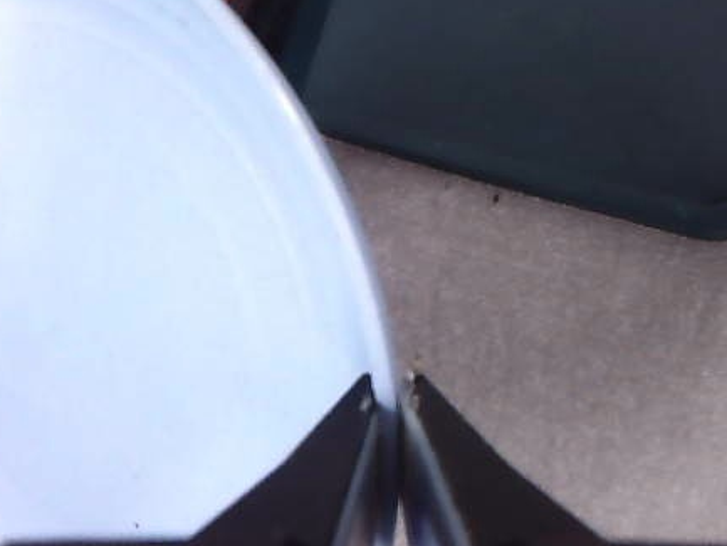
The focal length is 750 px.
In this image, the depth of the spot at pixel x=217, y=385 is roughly 16 centimeters.
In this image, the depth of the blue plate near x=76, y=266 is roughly 17 centimeters.
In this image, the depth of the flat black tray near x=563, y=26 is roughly 34 centimeters.
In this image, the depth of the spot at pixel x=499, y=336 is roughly 32 centimeters.
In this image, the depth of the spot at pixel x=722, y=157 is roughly 30 centimeters.
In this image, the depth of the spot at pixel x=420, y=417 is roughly 11 centimeters.
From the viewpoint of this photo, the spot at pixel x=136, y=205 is 16 centimeters away.
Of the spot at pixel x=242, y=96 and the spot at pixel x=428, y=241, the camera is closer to the spot at pixel x=242, y=96.
